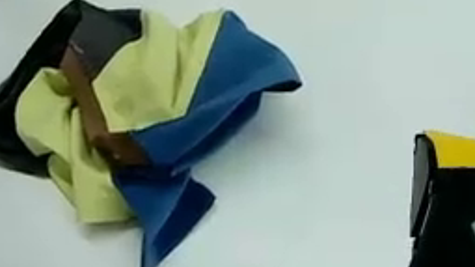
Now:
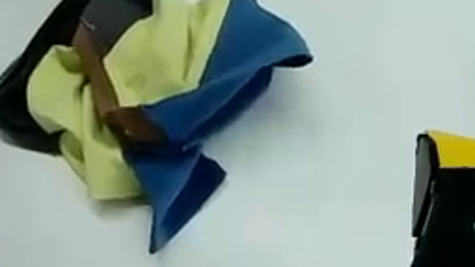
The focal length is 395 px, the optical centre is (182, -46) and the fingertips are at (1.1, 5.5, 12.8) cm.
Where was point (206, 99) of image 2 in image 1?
[195, 125]
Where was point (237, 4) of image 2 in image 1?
[226, 28]
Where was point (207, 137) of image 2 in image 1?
[196, 161]
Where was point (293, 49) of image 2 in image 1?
[282, 74]
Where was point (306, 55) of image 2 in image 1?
[295, 80]
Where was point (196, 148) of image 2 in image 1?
[185, 172]
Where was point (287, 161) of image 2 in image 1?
[277, 185]
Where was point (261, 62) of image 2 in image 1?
[250, 87]
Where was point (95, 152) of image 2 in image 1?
[84, 175]
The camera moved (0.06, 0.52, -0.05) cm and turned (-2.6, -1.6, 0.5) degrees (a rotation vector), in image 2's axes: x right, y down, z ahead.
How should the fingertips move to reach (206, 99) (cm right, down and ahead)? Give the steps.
Same point in image 1: (195, 125)
Lens distortion: too large to triangulate
Estimated depth: about 25.0 cm
Right of the camera: about 1.6 cm
Down from the camera: about 9.6 cm
From the fingertips = (right, down, depth) - fingertips = (1.6, 9.6, 25.0) - (1.1, 5.5, 12.8) = (0.5, 4.1, 12.2) cm
Between the fingers? no
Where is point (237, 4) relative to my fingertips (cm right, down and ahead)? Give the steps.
Same point in image 1: (226, 28)
Lens distortion: small
Without the rotation = (226, 28) rotated by (2.6, 1.6, -0.5) degrees = (237, 9)
Disparity in y = 9 - 4 = 5 px, too small to triangulate
Estimated depth: about 34.2 cm
Right of the camera = (x - centre x) * depth / focal length = (237 - 182) * 34.2 / 395 = 4.8 cm
Down from the camera = (y - centre y) * depth / focal length = (4 - (-46)) * 34.2 / 395 = 4.3 cm
From the fingertips = (right, down, depth) - fingertips = (4.8, 4.3, 34.2) - (1.1, 5.5, 12.8) = (3.7, -1.2, 21.4) cm
Between the fingers? no
